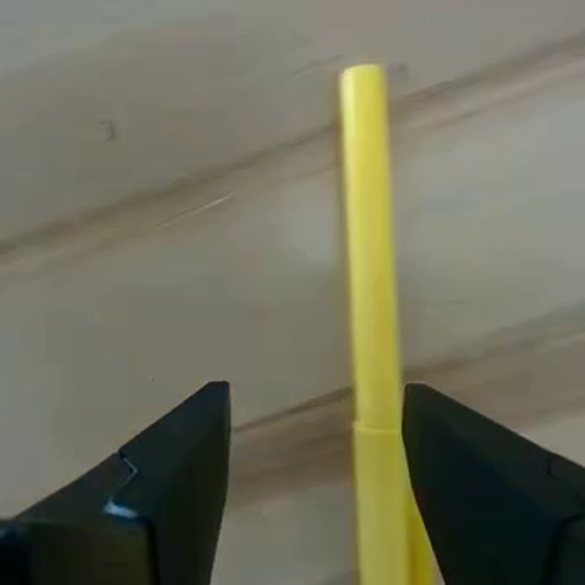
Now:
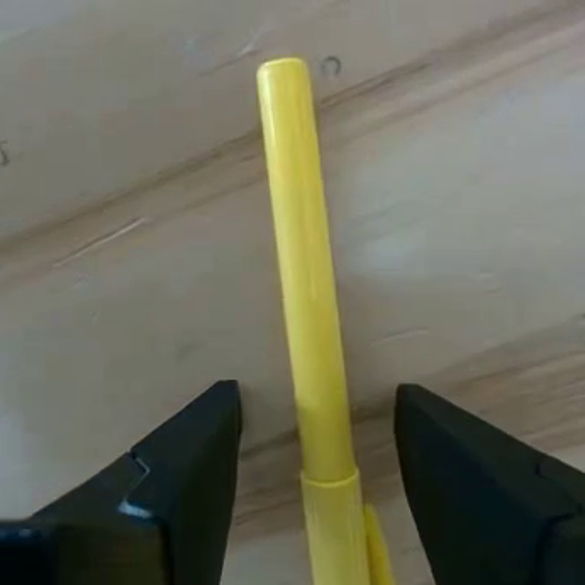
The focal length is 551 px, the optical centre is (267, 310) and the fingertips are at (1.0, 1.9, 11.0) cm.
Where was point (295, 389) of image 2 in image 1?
[354, 350]
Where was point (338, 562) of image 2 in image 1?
[381, 506]
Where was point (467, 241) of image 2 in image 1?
[501, 230]
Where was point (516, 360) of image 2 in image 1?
[538, 333]
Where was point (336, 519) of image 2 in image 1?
[383, 465]
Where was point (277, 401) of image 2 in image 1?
[332, 362]
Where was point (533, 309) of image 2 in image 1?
[552, 290]
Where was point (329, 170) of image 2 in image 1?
[395, 160]
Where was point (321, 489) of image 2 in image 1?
[373, 435]
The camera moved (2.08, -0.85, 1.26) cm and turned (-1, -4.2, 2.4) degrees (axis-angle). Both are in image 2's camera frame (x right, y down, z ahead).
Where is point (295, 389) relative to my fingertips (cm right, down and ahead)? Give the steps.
Match in image 1: (354, 350)
Lens distortion: small
Without the rotation = (354, 350) rotated by (1, 4.2, -2.4) degrees = (397, 336)
Parallax in x = 397 - 295 = 102 px
Pixels from centre = 397 - 267 = 130 px
Depth = (focal length * move right - pixels from centre * move ahead) / parallax = (551 * 2.08 - 130 * 1.26) / 102 = (1146.08 - 163.8) / 102 = 982.28 / 102 = 9.6 cm
Right of the camera = (x - centre x) * depth / focal length = (295 - 267) * 9.6 / 551 = 0.5 cm
Down from the camera = (y - centre y) * depth / focal length = (389 - 310) * 9.6 / 551 = 1.4 cm
Offset = (right, down, depth) - fingertips = (0.5, 1.4, 9.6) - (1.0, 1.9, 11.0) = (-0.5, -0.5, -1.4) cm
Between the fingers? yes
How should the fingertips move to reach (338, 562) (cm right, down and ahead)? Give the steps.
Match in image 1: (381, 506)
Lens distortion: small
Without the rotation = (381, 506) rotated by (1, 4.2, -2.4) degrees = (431, 493)
Parallax in x = 431 - 338 = 93 px
Pixels from centre = 431 - 267 = 164 px
Depth = (focal length * move right - pixels from centre * move ahead) / parallax = (551 * 2.08 - 164 * 1.26) / 93 = (1146.08 - 206.64) / 93 = 939.44 / 93 = 10.1 cm
Right of the camera = (x - centre x) * depth / focal length = (338 - 267) * 10.1 / 551 = 1.3 cm
Down from the camera = (y - centre y) * depth / focal length = (562 - 310) * 10.1 / 551 = 4.6 cm
Offset = (right, down, depth) - fingertips = (1.3, 4.6, 10.1) - (1.0, 1.9, 11.0) = (0.3, 2.7, -0.9) cm
Between the fingers? no
